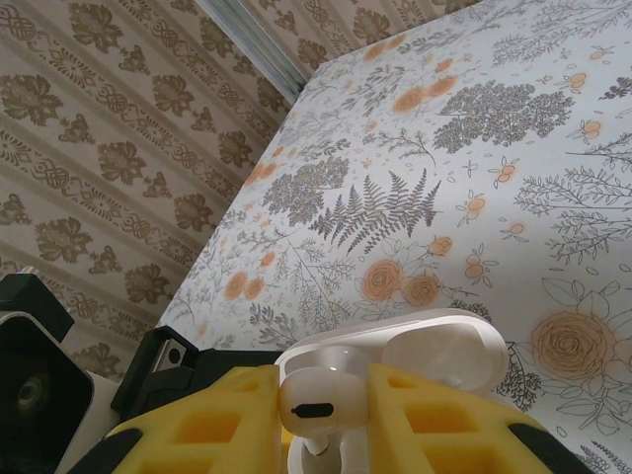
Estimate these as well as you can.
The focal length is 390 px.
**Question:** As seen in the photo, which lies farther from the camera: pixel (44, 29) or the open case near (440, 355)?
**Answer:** pixel (44, 29)

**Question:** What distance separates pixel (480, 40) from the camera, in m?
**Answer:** roughly 0.427 m

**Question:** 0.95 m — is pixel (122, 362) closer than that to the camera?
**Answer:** yes

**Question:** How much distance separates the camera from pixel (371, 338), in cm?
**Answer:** roughly 9.4 cm

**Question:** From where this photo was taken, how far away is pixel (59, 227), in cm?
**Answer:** roughly 54.5 cm

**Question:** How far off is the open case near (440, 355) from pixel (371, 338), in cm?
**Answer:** roughly 1.8 cm

